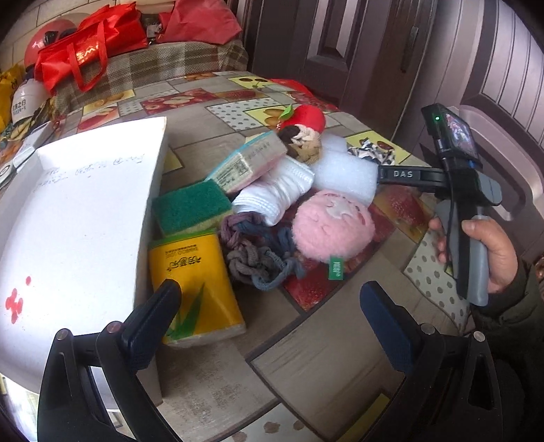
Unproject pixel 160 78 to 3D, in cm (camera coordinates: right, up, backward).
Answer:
(-38.1, 49.2, -54.9)

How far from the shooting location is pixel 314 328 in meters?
0.139

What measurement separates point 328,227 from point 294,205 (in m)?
0.066

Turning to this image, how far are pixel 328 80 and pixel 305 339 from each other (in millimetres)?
846

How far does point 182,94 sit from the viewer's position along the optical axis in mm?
407

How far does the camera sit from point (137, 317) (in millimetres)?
68

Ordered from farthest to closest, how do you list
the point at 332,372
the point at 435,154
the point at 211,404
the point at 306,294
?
the point at 435,154 > the point at 306,294 > the point at 332,372 > the point at 211,404

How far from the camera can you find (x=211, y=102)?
0.379 meters

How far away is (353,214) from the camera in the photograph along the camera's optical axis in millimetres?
158

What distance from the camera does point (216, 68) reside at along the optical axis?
0.614 m

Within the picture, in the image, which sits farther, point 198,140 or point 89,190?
point 198,140

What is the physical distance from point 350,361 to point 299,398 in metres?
0.046

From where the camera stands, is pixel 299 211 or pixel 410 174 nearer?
pixel 299 211

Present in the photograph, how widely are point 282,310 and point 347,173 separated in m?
0.160

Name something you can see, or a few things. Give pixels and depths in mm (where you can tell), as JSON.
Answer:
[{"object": "pink plush", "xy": [332, 228], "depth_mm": 148}, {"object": "yellow tissue pack", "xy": [194, 284], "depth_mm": 123}, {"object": "red plush", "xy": [307, 116], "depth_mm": 250}, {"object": "green sponge", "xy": [189, 205], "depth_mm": 160}, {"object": "white box", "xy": [74, 219]}, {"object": "grey-blue knitted rope", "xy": [254, 251]}]

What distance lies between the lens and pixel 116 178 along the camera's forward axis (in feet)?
0.650

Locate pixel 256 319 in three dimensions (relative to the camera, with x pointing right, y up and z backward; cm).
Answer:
(-1.0, -6.8, -13.8)

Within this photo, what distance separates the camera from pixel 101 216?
0.161m
